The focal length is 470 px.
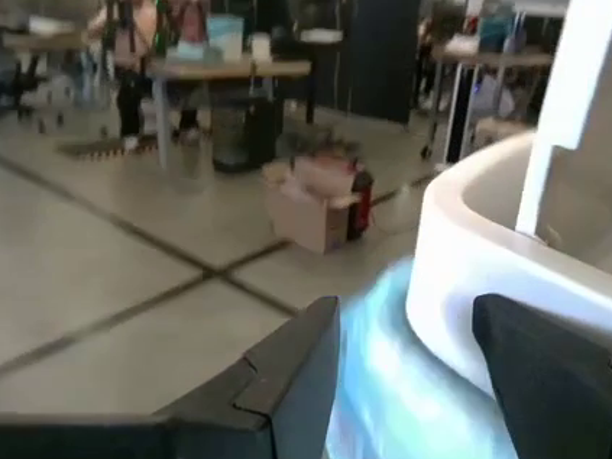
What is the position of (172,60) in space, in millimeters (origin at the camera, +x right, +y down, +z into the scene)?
(-892, -1151, 3331)

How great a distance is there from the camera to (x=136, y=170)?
3681mm

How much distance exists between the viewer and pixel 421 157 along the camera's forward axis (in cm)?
404.6

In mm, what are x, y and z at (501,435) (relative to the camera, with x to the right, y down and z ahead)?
(46, 49, 104)

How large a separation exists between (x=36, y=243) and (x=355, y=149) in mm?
2490

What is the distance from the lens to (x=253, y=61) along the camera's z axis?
3.466 meters

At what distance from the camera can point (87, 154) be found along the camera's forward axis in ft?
13.019

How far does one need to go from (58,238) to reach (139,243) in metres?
0.426

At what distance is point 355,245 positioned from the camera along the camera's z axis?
265.1 cm

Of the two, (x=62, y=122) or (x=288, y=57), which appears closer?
(x=288, y=57)

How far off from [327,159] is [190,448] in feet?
8.797

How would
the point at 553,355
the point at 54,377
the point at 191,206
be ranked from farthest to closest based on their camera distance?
the point at 191,206, the point at 54,377, the point at 553,355

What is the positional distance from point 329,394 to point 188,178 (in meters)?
3.574

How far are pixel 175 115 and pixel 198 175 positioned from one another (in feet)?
2.412

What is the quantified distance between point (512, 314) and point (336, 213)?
241.7 centimetres

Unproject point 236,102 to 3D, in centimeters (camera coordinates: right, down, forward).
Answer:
(-50.2, -94.3, 357.7)

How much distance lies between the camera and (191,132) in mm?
4156

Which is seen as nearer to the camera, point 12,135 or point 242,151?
point 242,151

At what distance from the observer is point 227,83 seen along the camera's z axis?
367.6 cm

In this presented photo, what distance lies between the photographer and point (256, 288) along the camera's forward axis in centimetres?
220.3

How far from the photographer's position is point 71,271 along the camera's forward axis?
7.593 ft

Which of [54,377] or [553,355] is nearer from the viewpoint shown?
[553,355]

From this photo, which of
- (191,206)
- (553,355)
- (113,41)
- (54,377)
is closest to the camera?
(553,355)
